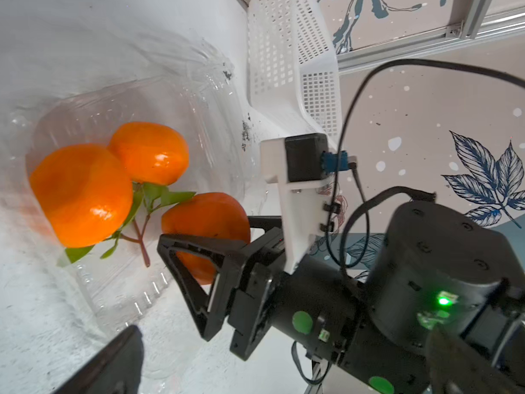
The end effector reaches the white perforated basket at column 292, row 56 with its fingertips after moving 1 cm right, 4 cm up and 41 cm forward.
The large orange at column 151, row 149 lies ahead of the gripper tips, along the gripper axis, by 14 cm.
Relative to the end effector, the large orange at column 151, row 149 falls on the left.
